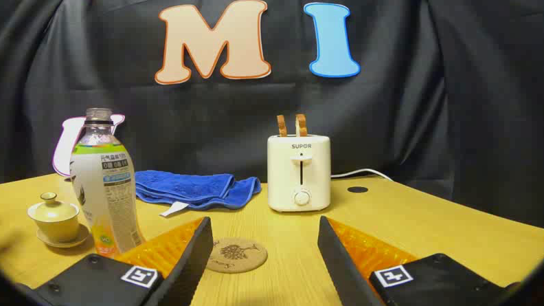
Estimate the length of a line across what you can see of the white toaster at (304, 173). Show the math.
Real size ≈ 12.7 cm
Edges: (267, 173), (330, 173)
Size in the image = 330 - 267 = 63 px
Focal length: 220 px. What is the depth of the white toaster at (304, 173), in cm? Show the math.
Distance from the camera = focal length × real size / size in the image = 220 × 12.7 / 63 = 44.3 cm
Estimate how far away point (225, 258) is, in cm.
25.8
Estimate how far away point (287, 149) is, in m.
0.420
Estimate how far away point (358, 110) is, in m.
0.730
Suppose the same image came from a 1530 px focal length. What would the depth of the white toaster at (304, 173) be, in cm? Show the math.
Distance from the camera = focal length × real size / size in the image = 1530 × 12.7 / 63 = 308.4 cm
